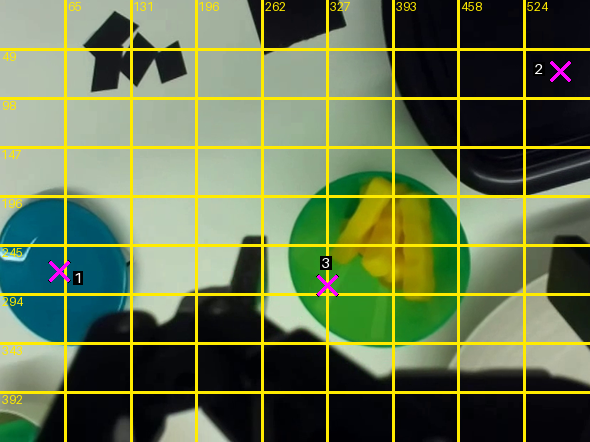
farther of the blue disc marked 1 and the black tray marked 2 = blue disc
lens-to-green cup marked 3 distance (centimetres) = 25.0
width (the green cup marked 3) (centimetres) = 8.2
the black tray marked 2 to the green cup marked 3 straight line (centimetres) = 16.1
